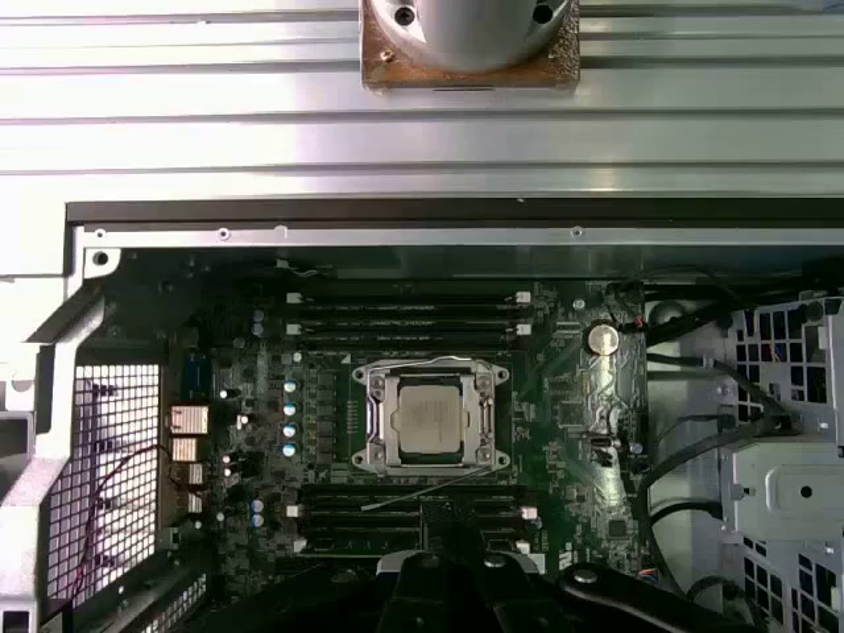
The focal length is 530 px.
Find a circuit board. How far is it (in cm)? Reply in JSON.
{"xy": [292, 348], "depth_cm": 34.4}
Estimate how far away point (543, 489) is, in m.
0.338
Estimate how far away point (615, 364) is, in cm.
34.7
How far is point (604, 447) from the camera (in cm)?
33.8
